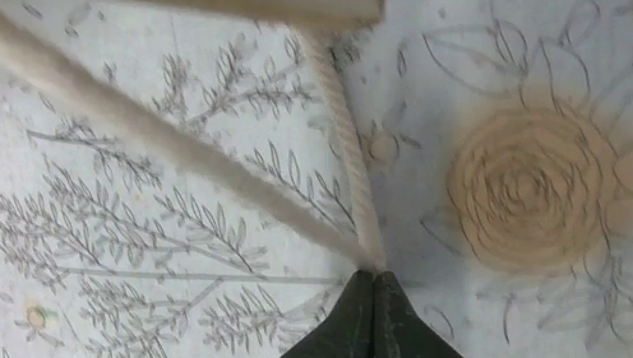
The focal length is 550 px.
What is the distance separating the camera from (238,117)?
16.0cm

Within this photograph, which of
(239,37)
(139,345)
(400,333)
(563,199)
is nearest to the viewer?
(400,333)

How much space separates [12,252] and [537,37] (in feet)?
0.622

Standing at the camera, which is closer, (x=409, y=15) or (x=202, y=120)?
(x=409, y=15)

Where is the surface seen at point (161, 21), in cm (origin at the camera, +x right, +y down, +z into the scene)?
(-4.3, -4.4, 16.4)

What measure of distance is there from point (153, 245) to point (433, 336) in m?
0.114

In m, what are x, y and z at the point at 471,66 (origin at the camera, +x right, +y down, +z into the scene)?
(0.037, -0.027, 0.131)

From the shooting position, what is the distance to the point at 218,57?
0.159 m

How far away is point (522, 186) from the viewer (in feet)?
0.428

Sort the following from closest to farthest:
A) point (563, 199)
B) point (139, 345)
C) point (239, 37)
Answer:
point (563, 199)
point (239, 37)
point (139, 345)

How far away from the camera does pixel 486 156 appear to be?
13.3 cm

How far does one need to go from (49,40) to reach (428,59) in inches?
4.71

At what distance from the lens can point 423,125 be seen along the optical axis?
0.453ft

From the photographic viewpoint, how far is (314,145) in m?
0.152

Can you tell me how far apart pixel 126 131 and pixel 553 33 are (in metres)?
0.127

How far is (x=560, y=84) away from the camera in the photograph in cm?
12.3

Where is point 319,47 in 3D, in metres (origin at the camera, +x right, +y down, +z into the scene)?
(0.001, -0.034, 0.146)

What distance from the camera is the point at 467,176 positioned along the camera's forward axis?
13.6 centimetres

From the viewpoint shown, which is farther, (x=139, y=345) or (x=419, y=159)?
(x=139, y=345)

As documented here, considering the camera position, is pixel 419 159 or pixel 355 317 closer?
pixel 355 317

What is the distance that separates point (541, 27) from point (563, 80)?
0.013 metres

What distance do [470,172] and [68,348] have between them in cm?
16.0

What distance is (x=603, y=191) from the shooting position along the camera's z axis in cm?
12.3
